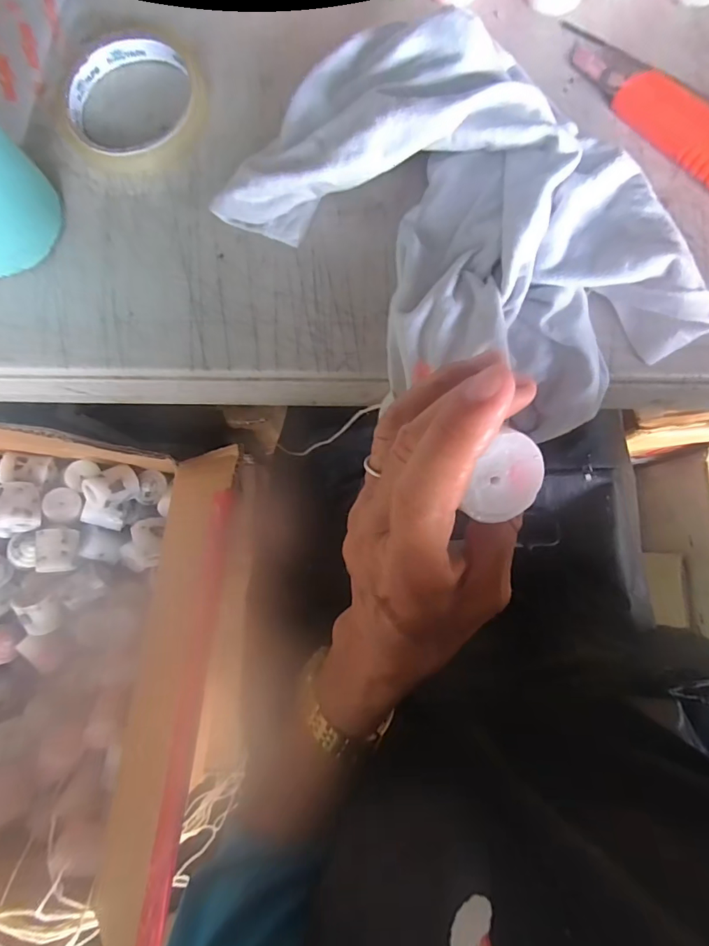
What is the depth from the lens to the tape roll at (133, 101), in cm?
27.6
